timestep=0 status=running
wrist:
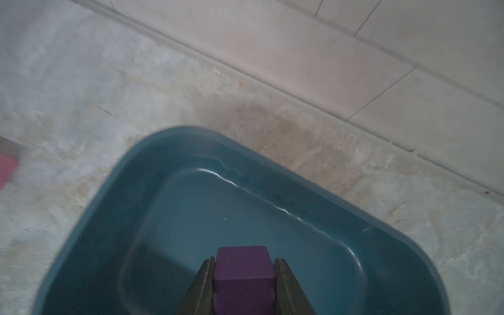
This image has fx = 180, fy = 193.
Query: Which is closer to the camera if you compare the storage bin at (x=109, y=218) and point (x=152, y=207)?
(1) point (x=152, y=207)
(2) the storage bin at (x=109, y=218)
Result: (2) the storage bin at (x=109, y=218)
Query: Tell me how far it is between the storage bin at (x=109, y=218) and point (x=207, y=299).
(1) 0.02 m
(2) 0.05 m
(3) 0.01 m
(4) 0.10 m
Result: (4) 0.10 m
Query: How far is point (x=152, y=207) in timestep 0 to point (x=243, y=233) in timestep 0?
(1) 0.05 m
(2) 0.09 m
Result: (2) 0.09 m
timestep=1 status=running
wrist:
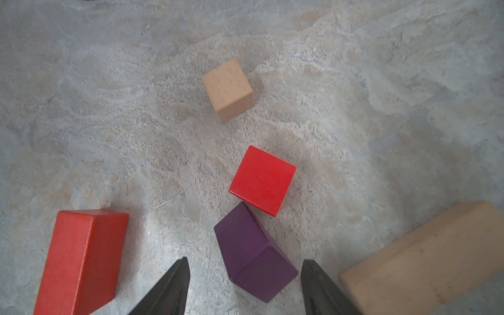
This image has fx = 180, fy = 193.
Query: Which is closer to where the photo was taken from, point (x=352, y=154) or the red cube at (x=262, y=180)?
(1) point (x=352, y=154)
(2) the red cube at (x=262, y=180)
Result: (2) the red cube at (x=262, y=180)
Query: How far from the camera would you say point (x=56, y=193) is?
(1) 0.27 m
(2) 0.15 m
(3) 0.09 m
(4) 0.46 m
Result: (2) 0.15 m
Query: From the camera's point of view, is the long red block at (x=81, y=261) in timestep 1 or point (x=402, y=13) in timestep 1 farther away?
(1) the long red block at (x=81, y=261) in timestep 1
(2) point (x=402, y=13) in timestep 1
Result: (2) point (x=402, y=13) in timestep 1
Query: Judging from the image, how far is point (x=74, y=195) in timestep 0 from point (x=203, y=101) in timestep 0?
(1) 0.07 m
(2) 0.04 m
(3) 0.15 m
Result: (3) 0.15 m
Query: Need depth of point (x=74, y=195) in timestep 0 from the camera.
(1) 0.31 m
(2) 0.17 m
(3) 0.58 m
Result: (2) 0.17 m
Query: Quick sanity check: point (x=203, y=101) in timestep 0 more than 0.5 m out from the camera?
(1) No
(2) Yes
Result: (1) No
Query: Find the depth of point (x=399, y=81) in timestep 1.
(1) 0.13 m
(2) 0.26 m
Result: (1) 0.13 m
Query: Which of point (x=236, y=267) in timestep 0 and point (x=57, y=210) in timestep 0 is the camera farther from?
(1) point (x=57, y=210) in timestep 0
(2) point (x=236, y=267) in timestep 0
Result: (1) point (x=57, y=210) in timestep 0
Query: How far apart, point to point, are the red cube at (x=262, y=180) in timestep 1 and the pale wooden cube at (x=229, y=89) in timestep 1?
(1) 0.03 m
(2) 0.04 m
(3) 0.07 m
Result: (3) 0.07 m
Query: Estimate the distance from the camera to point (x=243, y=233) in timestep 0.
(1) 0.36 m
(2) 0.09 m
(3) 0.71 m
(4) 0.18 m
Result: (4) 0.18 m
